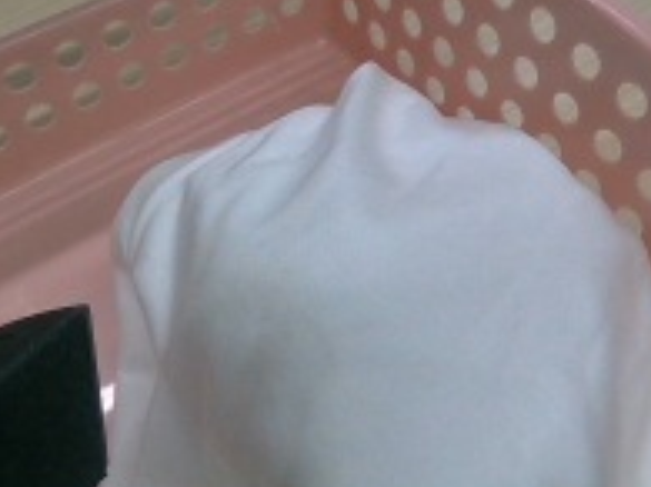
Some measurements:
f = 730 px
1. How far do you reckon the basket wall near x=605, y=98 is from the white cloth near x=408, y=368? Use mm.
91
2. Give me the depth of the surface at x=81, y=101. Use mm.
228
3. Distance of the surface at x=81, y=101 relative to the surface at x=428, y=31? Use mm.
107
4. The surface at x=91, y=118 to the surface at x=455, y=455, how far? Use mm.
167
5. So is the white cloth near x=408, y=368 further from the camera than 60 millimetres, would you say? Write 1 for yes and 0 for no.
1
6. So which is further, the surface at x=455, y=455 or the basket wall near x=605, y=98?
basket wall near x=605, y=98
7. Roughly how far is the surface at x=58, y=291 from the surface at x=98, y=251 in the actual scene? Use mm.
17
